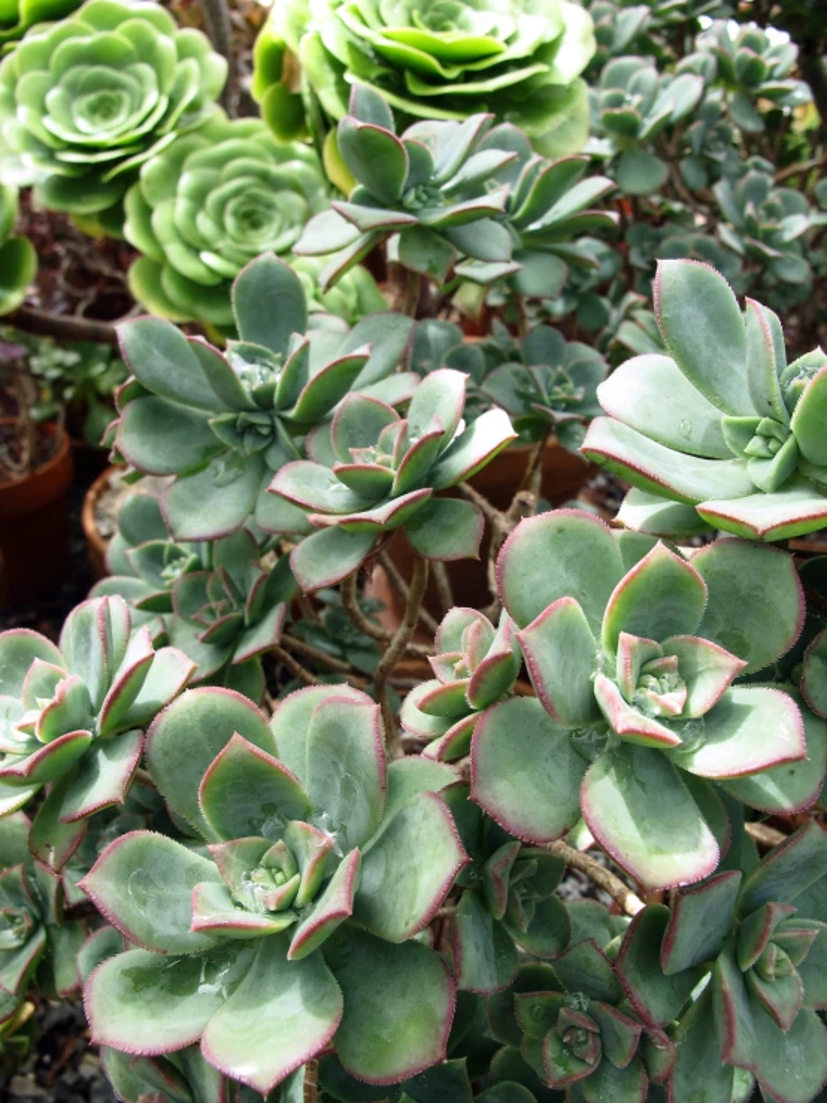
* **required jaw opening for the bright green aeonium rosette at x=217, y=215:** 0.10 m
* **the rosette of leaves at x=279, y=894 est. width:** 0.12 m
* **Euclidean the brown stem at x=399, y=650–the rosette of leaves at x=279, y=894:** 0.14 m
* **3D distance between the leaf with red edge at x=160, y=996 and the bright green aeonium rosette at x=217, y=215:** 0.41 m
